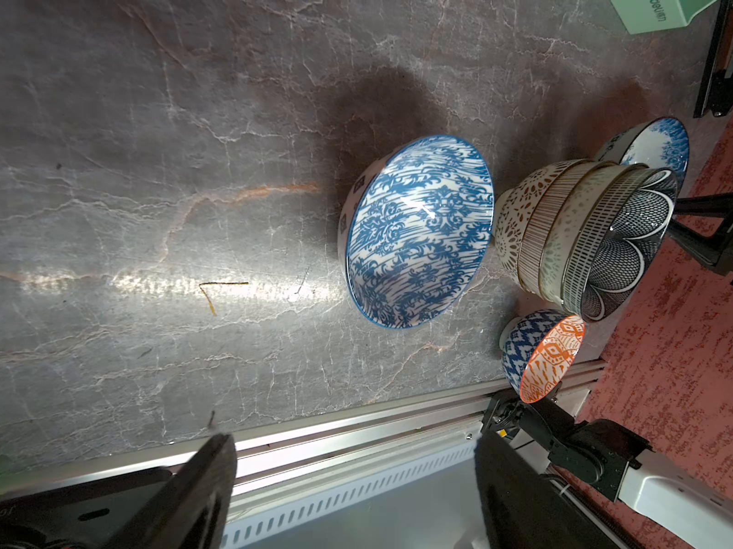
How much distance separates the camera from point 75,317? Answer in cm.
15.9 cm.
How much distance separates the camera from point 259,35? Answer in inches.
6.2 in.
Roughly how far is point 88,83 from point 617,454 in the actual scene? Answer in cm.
55.5 cm.
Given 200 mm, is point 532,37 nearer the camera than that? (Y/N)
N.
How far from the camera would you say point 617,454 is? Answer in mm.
374 mm.
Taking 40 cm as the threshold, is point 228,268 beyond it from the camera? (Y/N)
N.
